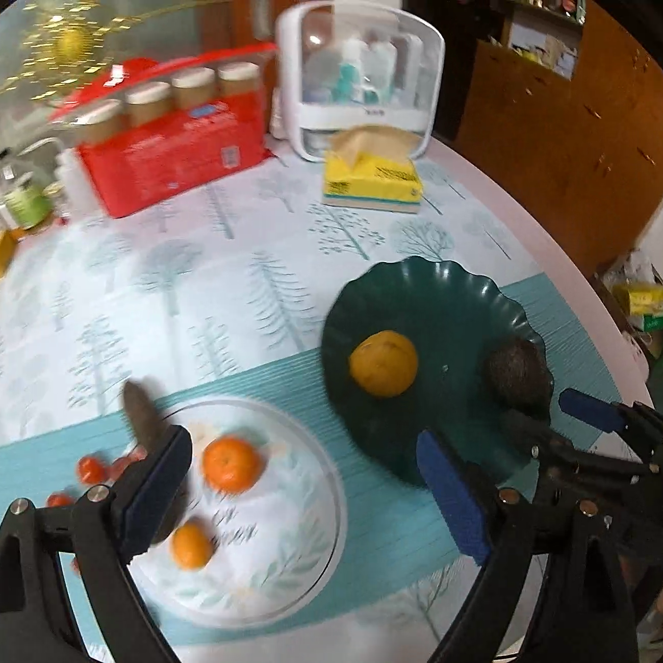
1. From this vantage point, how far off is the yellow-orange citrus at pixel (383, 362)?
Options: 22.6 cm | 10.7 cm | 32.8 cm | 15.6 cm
22.6 cm
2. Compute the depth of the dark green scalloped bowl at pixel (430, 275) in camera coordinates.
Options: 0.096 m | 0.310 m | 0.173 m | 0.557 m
0.310 m
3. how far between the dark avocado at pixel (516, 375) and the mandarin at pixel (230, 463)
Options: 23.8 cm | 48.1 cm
23.8 cm
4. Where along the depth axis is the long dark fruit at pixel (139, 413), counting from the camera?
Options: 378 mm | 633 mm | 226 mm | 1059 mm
226 mm
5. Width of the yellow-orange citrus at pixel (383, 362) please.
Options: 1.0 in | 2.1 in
2.1 in
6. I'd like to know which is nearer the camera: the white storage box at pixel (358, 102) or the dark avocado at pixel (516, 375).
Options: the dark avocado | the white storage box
the dark avocado
